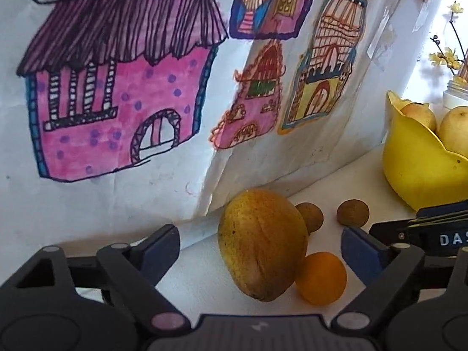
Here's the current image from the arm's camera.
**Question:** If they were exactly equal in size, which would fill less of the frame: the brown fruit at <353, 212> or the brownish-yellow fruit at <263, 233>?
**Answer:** the brown fruit

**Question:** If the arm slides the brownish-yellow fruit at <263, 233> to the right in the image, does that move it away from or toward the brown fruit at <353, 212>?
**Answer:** toward

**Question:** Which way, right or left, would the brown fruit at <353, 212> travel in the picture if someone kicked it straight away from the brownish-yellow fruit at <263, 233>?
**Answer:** right

